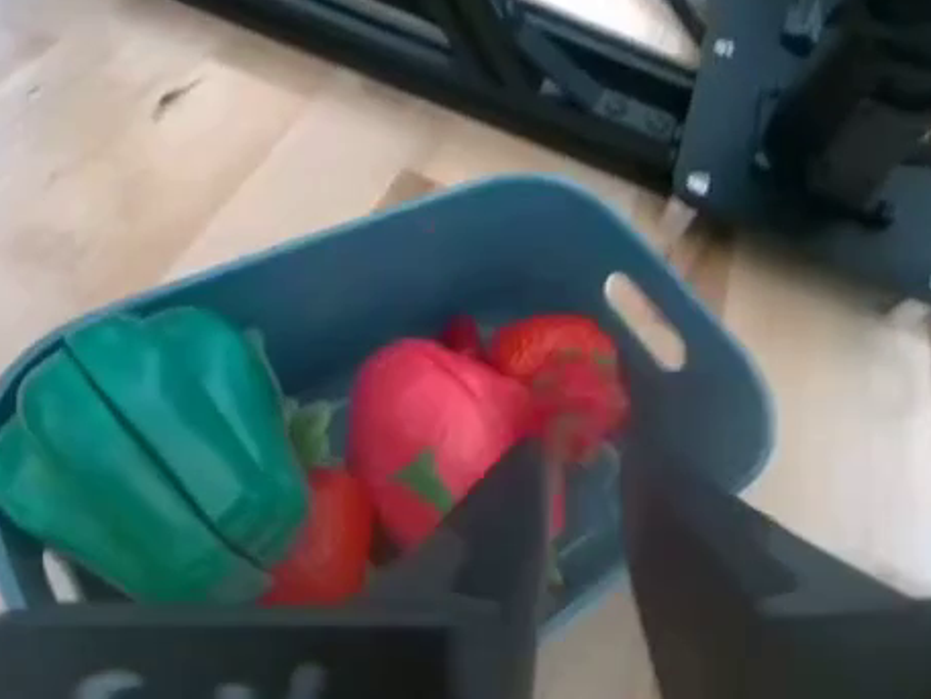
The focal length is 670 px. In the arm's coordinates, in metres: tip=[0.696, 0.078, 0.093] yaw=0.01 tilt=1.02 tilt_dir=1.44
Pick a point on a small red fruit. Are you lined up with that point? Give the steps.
Small red fruit: at (570, 381)
Where the gripper would land if lowered straight down: (490, 606)
Gap right in the image ≈ 0.010 m
Gap up in the image ≈ 0.045 m
Image right, in the arm's axes = (cos(yaw), sin(yaw)) = (cos(0.01), sin(0.01)) = (1.000, 0.010)
Image up, in the arm's axes = (-sin(yaw), cos(yaw)) = (-0.010, 1.000)
Move = gap right × image right + gap up × image up = 0.010 × (1.000, 0.010) + 0.045 × (-0.010, 1.000) = (0.010, 0.045) m
Target = tip + move = (0.696, 0.078) + (0.010, 0.045) = (0.706, 0.123) m
Length of the move = √(0.010² + 0.045²) = 0.046 m
Lined up (within 0.02 m)? 0.046 ≥ 0.02, so no
